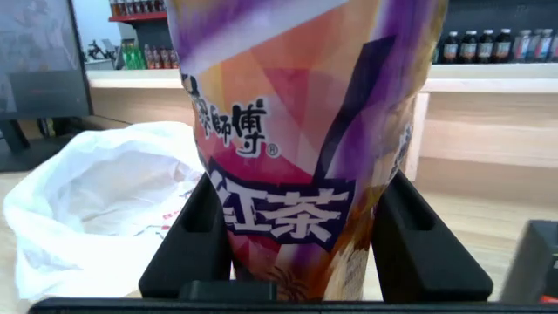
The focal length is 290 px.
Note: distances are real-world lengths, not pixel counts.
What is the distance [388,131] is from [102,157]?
0.512 metres

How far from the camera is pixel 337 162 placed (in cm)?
6.4

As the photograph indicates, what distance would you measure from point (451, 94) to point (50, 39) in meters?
0.839

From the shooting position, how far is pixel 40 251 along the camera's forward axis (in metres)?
0.336

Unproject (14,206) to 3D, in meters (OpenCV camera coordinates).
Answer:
(-0.328, 0.061, 0.354)

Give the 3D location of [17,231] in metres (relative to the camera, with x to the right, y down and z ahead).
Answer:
(-0.317, 0.091, 0.346)

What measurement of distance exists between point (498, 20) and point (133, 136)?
2038mm

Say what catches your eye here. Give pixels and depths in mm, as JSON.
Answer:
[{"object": "bottle", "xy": [304, 149], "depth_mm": 62}, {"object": "bag", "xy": [96, 205], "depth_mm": 468}]

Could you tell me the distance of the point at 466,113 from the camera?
0.514m

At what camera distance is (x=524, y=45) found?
148.4 centimetres

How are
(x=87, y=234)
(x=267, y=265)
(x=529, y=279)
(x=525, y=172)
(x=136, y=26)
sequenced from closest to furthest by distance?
(x=267, y=265) → (x=529, y=279) → (x=87, y=234) → (x=525, y=172) → (x=136, y=26)

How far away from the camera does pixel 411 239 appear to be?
0.075 metres

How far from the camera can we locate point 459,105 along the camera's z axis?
1.679 feet

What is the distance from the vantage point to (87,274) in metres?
0.316

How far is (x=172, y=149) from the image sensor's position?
0.523 meters

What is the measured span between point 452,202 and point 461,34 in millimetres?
1738

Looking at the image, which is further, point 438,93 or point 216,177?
point 438,93
